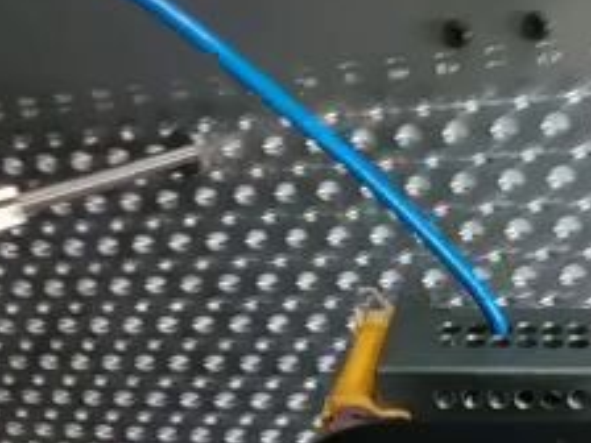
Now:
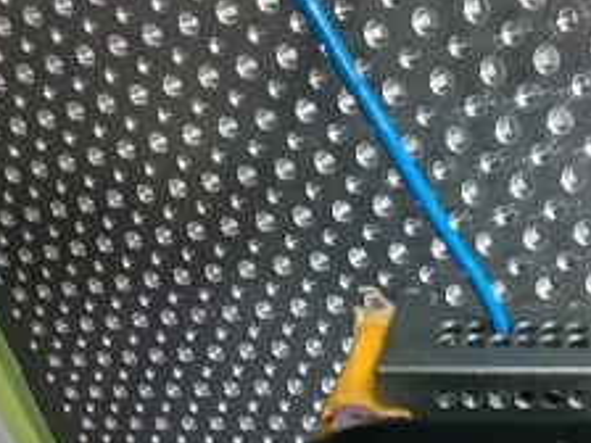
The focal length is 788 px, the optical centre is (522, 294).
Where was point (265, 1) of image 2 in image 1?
[22, 286]
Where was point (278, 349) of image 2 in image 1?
out of view
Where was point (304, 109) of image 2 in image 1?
[50, 357]
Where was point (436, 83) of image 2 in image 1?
[144, 358]
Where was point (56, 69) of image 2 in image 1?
out of view
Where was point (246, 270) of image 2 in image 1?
out of view
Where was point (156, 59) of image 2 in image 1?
out of view
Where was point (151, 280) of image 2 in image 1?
out of view
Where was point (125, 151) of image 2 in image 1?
out of view
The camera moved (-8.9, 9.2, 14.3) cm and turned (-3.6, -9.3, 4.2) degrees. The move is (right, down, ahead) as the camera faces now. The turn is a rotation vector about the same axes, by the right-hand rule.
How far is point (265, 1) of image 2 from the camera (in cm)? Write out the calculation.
Same point in image 1: (22, 286)
Lens distortion: small
Without the rotation = (22, 286) rotated by (3.6, 9.3, -4.2) degrees = (184, 268)
Shift in y = 268 - 1 = 267 px
Pixels from centre = 268 - 294 = -26 px
Depth = (focal length · move down - pixels from centre · move ahead) / shift = (788 · 9.2 - (-26) · 14.3) / 267 = (7249.6 - (-371.8)) / 267 = 7621.4 / 267 = 28.5 cm
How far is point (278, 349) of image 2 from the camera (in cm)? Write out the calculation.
Same point in image 1: out of view, so can't triangulate
Depth ≈ 36.7 cm
